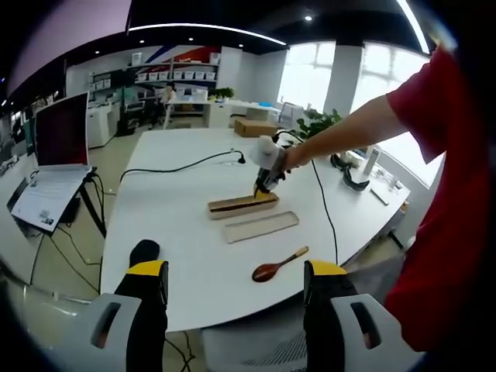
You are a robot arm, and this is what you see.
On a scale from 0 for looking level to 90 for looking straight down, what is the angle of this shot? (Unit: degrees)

34

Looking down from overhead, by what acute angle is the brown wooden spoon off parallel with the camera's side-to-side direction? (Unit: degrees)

36

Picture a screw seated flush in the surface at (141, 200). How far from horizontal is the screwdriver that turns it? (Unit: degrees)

90

